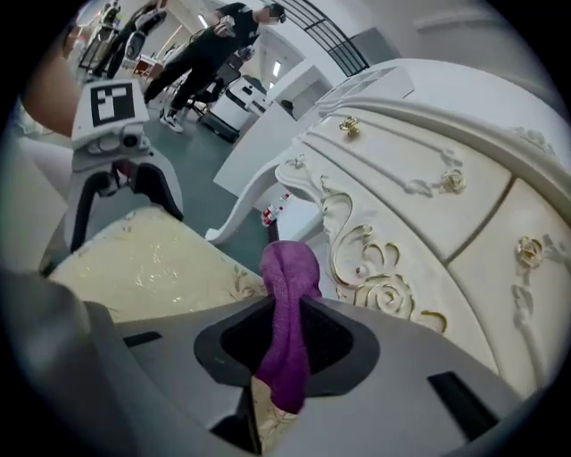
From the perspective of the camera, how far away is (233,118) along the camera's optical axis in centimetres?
171.4

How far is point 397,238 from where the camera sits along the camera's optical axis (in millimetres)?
90

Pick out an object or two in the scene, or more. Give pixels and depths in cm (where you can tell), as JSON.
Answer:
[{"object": "dressing table", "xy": [429, 178]}, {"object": "purple cloth", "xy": [290, 277], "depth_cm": 11.3}]

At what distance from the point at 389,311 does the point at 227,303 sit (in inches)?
5.81

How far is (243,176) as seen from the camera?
991 millimetres

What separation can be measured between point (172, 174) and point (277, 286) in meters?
0.20

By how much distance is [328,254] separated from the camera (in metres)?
0.13

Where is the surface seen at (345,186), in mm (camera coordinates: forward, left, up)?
(152, -69, 52)

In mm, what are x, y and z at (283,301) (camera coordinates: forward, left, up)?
(100, 5, -58)

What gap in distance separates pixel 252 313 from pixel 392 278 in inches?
3.80

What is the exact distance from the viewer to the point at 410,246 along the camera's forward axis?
0.08 m

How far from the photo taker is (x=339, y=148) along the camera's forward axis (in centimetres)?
18.5

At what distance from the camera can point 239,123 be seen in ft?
5.89

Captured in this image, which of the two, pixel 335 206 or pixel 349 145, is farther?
pixel 349 145

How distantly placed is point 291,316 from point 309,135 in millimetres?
334

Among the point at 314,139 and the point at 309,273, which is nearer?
the point at 309,273

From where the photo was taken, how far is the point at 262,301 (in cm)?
9.5

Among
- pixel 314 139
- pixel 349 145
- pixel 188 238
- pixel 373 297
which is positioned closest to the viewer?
pixel 373 297
